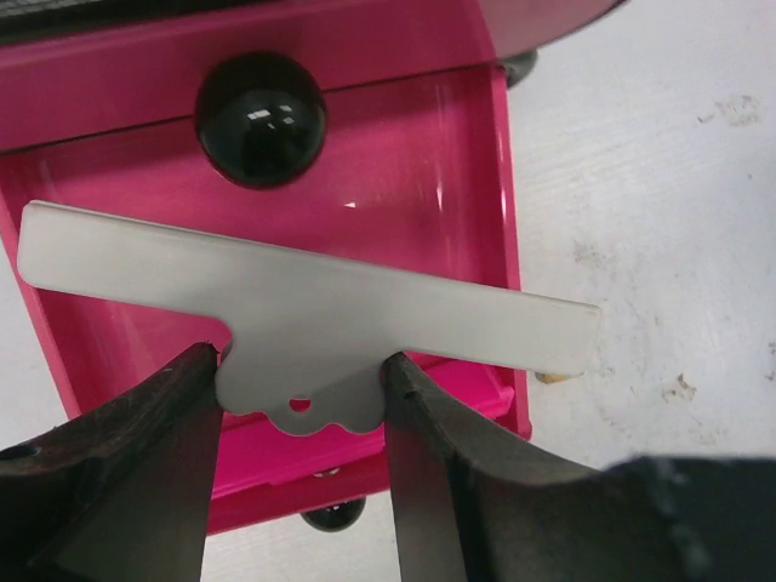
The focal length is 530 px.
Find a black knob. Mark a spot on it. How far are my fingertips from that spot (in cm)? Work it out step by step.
Where the fingertips would meet: pixel (300, 357), depth ≈ 14.9 cm
Black knob: pixel (258, 120), depth ≈ 11.3 cm
Ahead = object depth - fingertip depth = 11.3 - 14.9 = -3.6 cm
Right of the fingertips ≈ -0.8 cm
Down from the fingertips ≈ -5.5 cm
Total distance = √(ahead² + right² + down²) = √((-3.6)² + (-0.8)² + (-5.5)²) = 6.6 cm
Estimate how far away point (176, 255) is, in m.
0.124
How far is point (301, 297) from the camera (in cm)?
13.0
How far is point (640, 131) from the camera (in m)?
0.288
